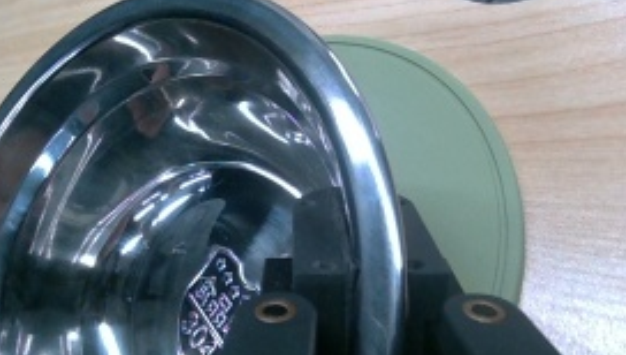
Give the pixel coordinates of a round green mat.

(452,157)

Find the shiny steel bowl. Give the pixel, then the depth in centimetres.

(130,213), 14.3 cm

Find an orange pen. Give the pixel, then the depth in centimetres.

There isn't an orange pen in this view.

